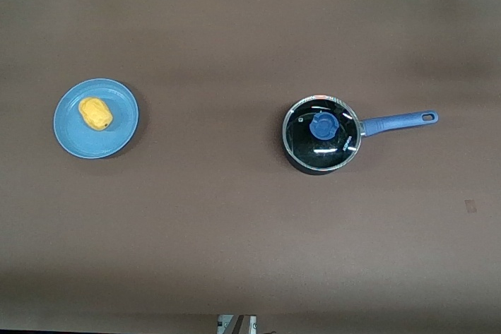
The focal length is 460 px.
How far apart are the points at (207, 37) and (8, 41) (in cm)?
50.4
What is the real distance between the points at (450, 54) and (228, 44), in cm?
56.1
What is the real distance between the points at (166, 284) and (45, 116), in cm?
49.1
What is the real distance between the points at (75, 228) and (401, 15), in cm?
94.9
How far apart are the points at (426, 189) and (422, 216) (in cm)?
6.2
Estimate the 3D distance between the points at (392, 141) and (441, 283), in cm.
32.3
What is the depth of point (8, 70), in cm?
114.7
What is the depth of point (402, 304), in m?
0.97
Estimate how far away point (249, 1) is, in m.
1.21
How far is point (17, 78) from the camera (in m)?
1.14
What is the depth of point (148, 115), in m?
1.11
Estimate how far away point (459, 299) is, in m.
0.98
